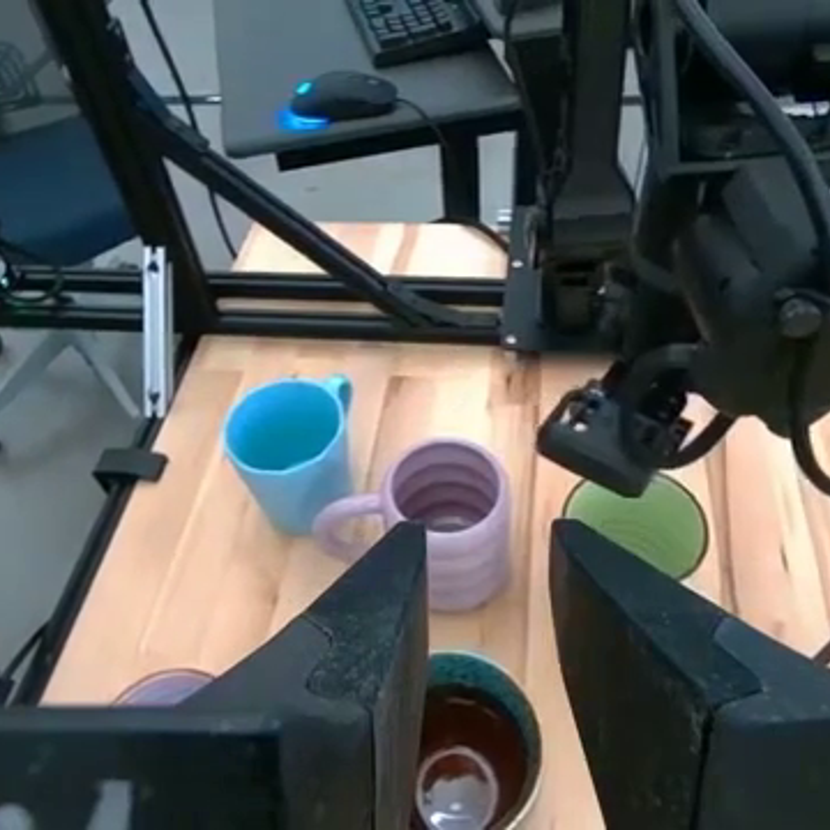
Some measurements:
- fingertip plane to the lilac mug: 378mm
